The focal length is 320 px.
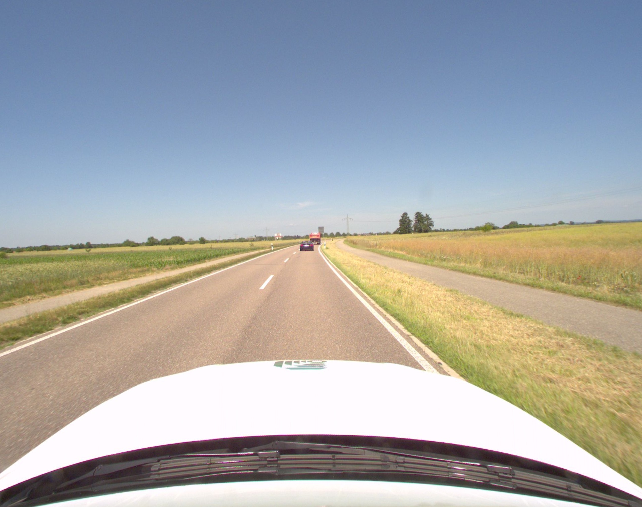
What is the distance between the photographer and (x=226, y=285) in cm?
1071

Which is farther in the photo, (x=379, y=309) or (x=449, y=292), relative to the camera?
(x=449, y=292)

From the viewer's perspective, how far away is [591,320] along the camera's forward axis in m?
7.22

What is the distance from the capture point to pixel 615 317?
737 centimetres

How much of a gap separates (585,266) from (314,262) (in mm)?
12878

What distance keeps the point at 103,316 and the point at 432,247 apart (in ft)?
79.3

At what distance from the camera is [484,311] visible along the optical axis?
295 inches

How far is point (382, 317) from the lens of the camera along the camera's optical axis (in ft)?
21.1

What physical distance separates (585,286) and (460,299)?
5208 mm

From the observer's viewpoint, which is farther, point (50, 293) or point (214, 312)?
point (50, 293)

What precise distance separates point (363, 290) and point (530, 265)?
8659mm

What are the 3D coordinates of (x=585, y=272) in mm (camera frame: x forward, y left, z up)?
(11544, -8707, -574)

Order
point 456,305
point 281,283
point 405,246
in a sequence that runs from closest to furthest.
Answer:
point 456,305, point 281,283, point 405,246

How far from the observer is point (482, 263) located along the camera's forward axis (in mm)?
17645

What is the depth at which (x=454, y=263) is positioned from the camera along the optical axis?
64.2ft

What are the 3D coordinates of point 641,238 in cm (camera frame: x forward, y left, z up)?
(2609, -2368, 116)

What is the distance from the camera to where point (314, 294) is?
8927mm

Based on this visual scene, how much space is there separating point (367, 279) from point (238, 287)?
14.9ft

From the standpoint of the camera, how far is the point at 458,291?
10459mm

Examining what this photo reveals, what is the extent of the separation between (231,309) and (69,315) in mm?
3320

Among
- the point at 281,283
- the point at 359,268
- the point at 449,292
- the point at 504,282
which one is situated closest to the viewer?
the point at 449,292

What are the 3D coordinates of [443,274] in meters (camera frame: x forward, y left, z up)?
(16.04, -5.74, -0.93)
